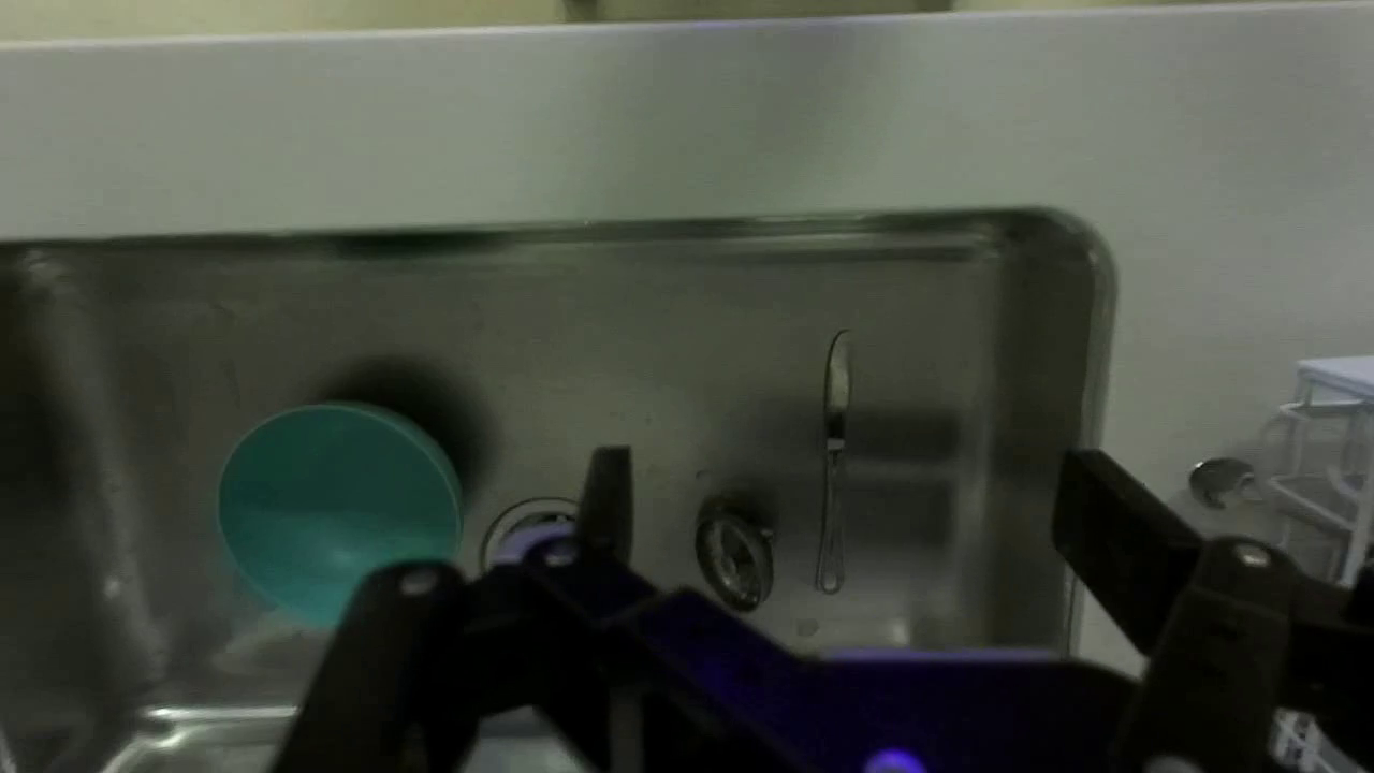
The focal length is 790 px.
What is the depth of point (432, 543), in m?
0.606
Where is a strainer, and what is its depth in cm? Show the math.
Location: (735, 557)
Endpoints: (696, 551), (772, 551)
Size in pixels = 772 - 696 = 76 px
Real size ≈ 6.1 cm
Distance = focal length · real size / size in pixels = 790 · 6.1 / 76 = 63.4 cm
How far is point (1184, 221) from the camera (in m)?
0.437
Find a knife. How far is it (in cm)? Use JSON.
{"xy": [832, 398], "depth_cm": 60.2}
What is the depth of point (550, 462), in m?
0.619
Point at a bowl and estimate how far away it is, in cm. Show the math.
Location: (333, 506)
Endpoints: (234, 561), (436, 443)
Size in pixels = √((436 - 234)² + (561 - 443)²) = 234 px
Real size ≈ 18.2 cm
Distance = focal length · real size / size in pixels = 790 · 18.2 / 234 = 61.4 cm
